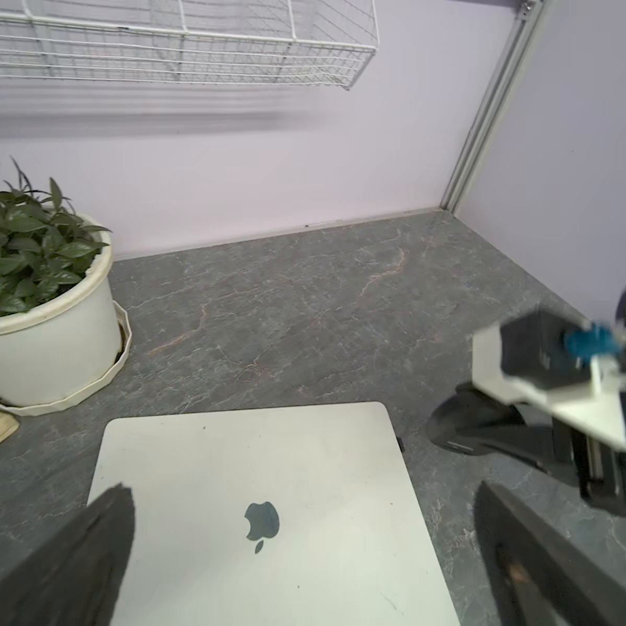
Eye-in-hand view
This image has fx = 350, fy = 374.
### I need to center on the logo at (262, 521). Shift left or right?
That's left.

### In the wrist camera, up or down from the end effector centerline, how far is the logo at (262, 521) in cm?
I'd say 21.9 cm down.

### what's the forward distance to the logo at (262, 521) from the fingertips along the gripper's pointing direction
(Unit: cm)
14.2 cm or so.

